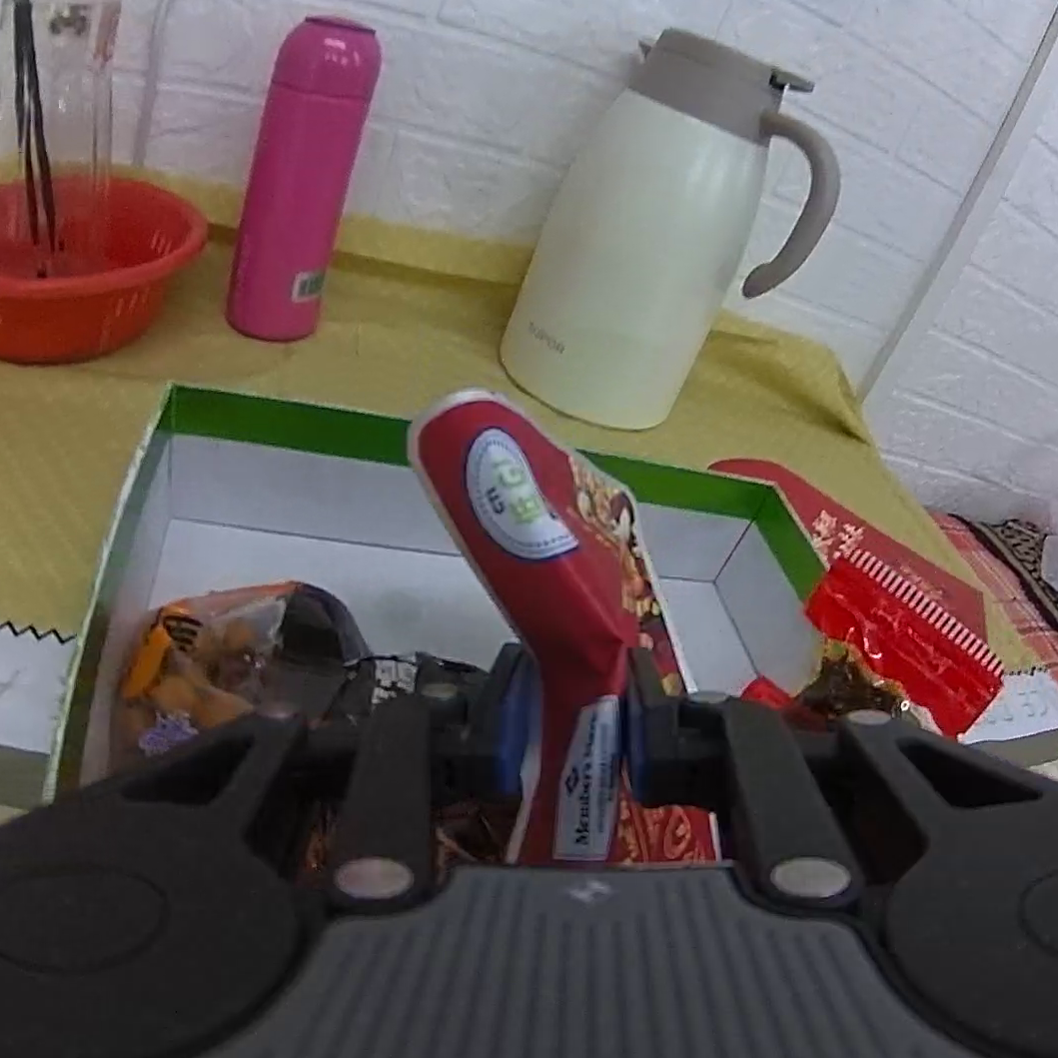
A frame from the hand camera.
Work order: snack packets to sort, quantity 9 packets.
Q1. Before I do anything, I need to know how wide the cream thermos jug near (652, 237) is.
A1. I'd put it at 0.147 meters.

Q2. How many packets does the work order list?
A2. 9 packets

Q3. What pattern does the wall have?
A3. The wall has a white brick pattern.

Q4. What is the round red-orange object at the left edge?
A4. It is a plastic basin or bowl.

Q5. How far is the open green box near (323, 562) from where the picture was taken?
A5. It's roughly 0.301 meters from the lens.

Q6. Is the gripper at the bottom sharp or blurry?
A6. Blurry

